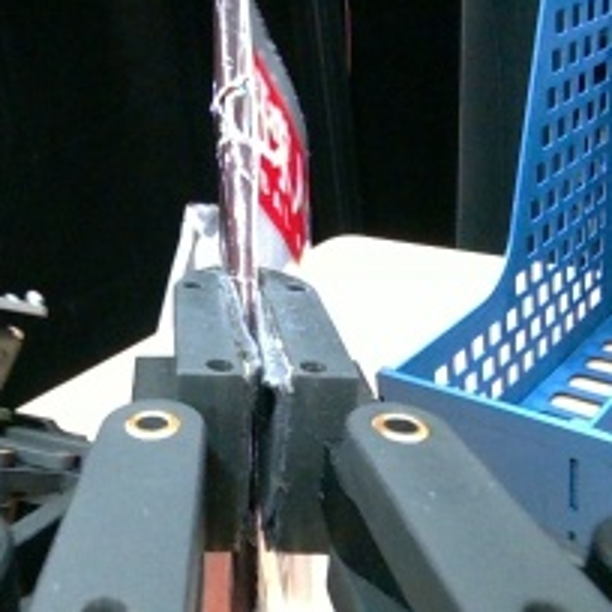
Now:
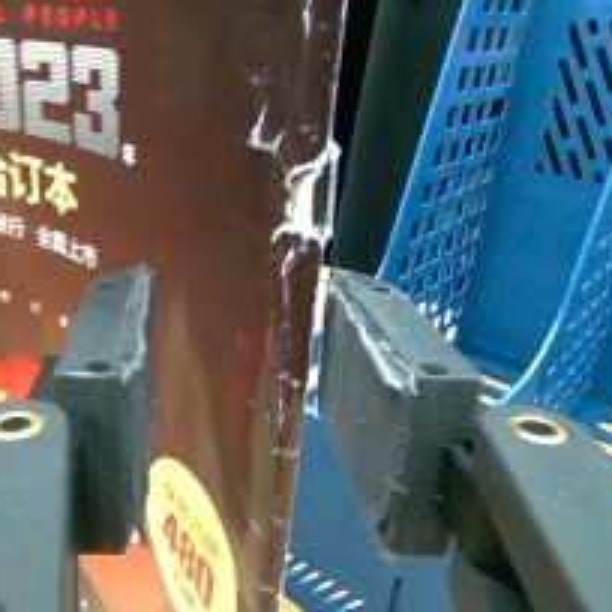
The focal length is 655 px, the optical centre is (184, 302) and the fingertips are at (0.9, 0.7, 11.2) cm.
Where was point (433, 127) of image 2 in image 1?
[535, 111]
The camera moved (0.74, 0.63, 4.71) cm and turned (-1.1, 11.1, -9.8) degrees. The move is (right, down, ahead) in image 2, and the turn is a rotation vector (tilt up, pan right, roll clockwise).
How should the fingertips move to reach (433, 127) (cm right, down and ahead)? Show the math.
In image 1: (535, 111)
Lens distortion: small
With the camera's turn undone = (535, 111) rotated by (1.1, -11.1, 9.8) degrees = (412, 161)
Disparity in y = 161 - 127 = 34 px
Pixels from centre = 161 - 302 = -141 px
Depth = (focal length · move down - pixels from centre · move ahead) / disparity = (655 · 0.63 - (-141) · 4.71) / 34 = (412.65 - (-664.11)) / 34 = 1076.76 / 34 = 31.7 cm
Right of the camera ≈ 12.2 cm
Down from the camera ≈ -8.6 cm
Offset = (right, down, depth) - fingertips = (12.2, -8.6, 31.7) - (0.9, 0.7, 11.2) = (11.3, -9.3, 20.5) cm
Between the fingers? no
